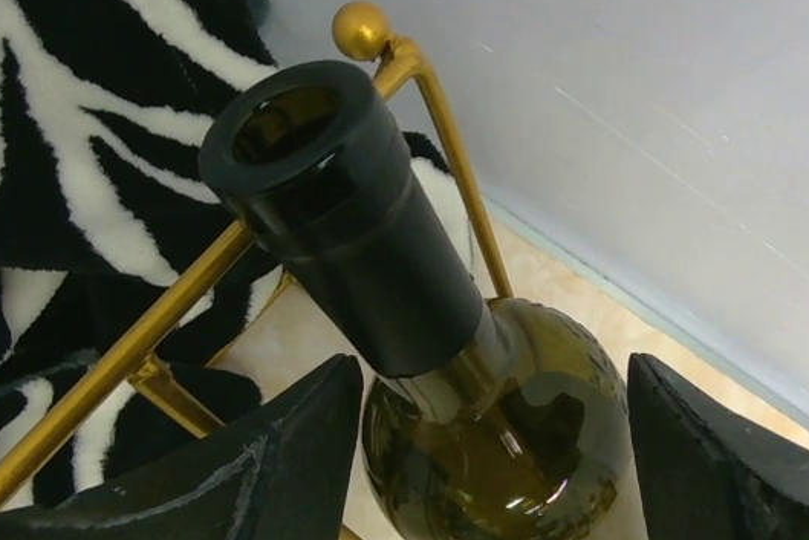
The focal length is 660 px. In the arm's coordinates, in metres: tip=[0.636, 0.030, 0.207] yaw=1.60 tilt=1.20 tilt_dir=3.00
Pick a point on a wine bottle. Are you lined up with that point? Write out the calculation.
Wine bottle: at (493, 426)
Spot straight below the gripper: (492, 370)
Error right in the image ~ 0.003 m
Error up in the image ~ -0.012 m
Image right, in the arm's axes = (cos(yaw), sin(yaw)) = (cos(1.60), sin(1.60)) = (-0.029, 1.000)
Image up, in the arm's axes = (-sin(yaw), cos(yaw)) = (-1.000, -0.029)
Move = error right * image right + error up * image up = 0.003 * (-0.029, 1.000) + (-0.012) * (-1.000, -0.029) = (0.012, 0.003) m
Goal = tip + move = (0.636, 0.030) + (0.012, 0.003) = (0.648, 0.033) m
Length of the move = sqrt(0.012**2 + 0.003**2) = 0.012 m
Lined up (within 0.02 m)? 0.012 < 0.02, so yes
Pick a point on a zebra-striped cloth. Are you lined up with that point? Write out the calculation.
Zebra-striped cloth: at (46, 48)
Spot straight below the gripper: (492, 370)
Error right in the image ~ -0.126 m
Error up in the image ~ 0.127 m
Image right, in the arm's axes = (cos(yaw), sin(yaw)) = (cos(1.60), sin(1.60)) = (-0.029, 1.000)
Image up, in the arm's axes = (-sin(yaw), cos(yaw)) = (-1.000, -0.029)
Move = error right * image right + error up * image up = -0.126 * (-0.029, 1.000) + 0.127 * (-1.000, -0.029) = (-0.123, -0.130) m
Goal = tip + move = (0.636, 0.030) + (-0.123, -0.130) = (0.513, -0.100) m
Length of the move = sqrt((-0.123)**2 + (-0.130)**2) = 0.179 m
Lined up (within 0.02 m)? 0.179 >= 0.02, so no
